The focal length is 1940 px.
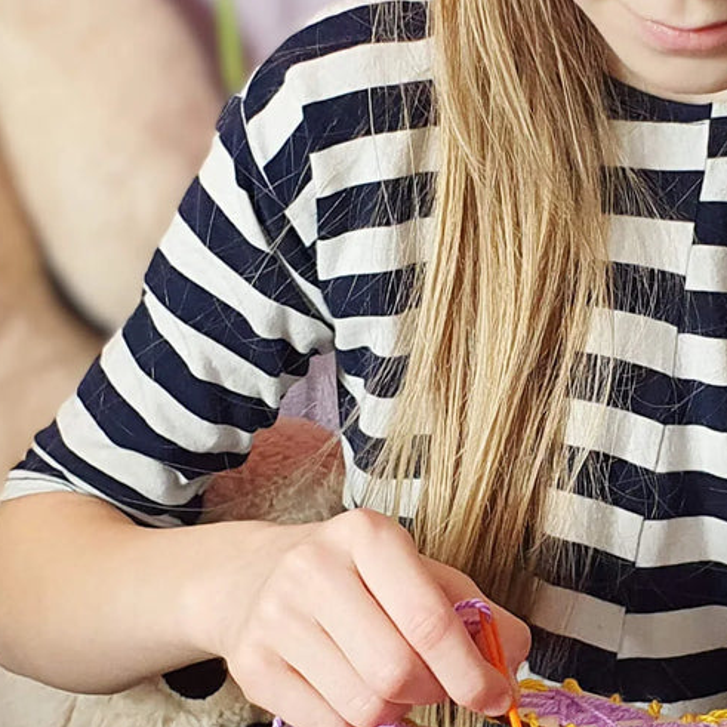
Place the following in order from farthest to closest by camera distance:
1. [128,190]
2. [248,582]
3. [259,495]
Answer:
1. [128,190]
2. [259,495]
3. [248,582]

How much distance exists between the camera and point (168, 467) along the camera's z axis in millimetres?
708

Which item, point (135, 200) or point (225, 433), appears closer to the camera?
point (225, 433)

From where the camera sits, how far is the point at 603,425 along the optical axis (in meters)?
0.67

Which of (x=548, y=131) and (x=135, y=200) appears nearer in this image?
(x=548, y=131)

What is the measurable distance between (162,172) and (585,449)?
13.0 inches

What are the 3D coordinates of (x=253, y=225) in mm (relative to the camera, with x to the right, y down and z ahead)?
(-39, -49, 688)

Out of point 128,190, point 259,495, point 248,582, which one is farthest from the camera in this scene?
point 128,190

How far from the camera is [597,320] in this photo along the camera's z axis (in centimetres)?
67

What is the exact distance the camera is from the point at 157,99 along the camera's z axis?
0.93 meters

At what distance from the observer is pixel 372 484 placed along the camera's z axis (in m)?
0.70

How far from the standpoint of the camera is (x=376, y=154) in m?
0.68

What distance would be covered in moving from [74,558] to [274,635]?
0.41 feet

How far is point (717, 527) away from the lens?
2.23ft

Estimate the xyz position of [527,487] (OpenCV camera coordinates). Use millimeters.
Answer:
(57, 43, 674)

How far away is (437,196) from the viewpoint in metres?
0.66

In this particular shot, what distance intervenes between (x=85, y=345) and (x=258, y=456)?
0.19 metres

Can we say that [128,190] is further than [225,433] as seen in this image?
Yes

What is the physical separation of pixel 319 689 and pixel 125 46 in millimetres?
447

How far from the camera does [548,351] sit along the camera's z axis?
67 centimetres

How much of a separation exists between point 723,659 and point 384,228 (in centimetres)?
20

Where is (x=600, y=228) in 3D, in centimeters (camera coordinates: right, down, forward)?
(8, -5, 66)

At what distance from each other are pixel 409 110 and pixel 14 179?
321mm
